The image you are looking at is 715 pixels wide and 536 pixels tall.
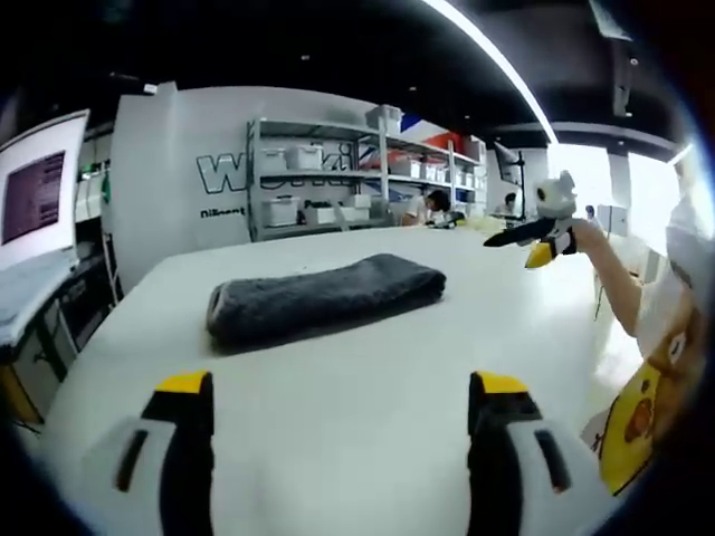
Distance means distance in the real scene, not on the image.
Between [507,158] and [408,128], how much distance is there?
258.4cm

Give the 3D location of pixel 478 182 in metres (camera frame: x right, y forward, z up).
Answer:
(2.917, 4.704, 2.050)

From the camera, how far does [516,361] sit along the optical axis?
197 mm

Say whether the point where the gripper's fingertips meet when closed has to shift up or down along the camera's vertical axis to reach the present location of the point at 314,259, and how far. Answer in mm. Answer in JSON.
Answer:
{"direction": "up", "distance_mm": 81}

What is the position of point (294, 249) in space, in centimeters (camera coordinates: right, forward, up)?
(-22.1, 85.0, 7.5)

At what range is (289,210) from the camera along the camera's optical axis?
229.2cm

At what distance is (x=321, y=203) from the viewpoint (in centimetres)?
279.3

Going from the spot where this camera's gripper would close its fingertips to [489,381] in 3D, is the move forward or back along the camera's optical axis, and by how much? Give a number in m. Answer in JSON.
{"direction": "back", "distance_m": 0.036}

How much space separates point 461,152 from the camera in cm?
470.5

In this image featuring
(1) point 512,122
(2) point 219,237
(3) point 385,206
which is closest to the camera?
(2) point 219,237

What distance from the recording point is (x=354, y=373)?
0.696ft

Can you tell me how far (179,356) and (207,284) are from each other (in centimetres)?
30.6

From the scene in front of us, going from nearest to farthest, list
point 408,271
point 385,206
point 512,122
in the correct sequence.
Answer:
point 408,271, point 385,206, point 512,122

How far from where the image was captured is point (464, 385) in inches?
7.10

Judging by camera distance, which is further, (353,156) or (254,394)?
(353,156)

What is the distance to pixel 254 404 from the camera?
16.4cm

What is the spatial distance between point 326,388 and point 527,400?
0.167m

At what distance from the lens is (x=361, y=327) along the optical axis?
11.79 inches

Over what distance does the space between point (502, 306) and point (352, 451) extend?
0.327 metres

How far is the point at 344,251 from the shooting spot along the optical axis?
0.790 meters

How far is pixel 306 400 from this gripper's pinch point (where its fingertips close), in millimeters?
88

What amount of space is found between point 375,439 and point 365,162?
3586 mm

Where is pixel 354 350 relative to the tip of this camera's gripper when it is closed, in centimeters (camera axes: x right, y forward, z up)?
(0.3, 12.8, -3.9)

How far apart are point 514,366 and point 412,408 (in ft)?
0.407

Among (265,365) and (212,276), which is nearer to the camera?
(265,365)

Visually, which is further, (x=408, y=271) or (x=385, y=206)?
(x=385, y=206)

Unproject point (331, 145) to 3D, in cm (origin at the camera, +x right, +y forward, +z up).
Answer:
(-31.7, 292.1, 171.2)
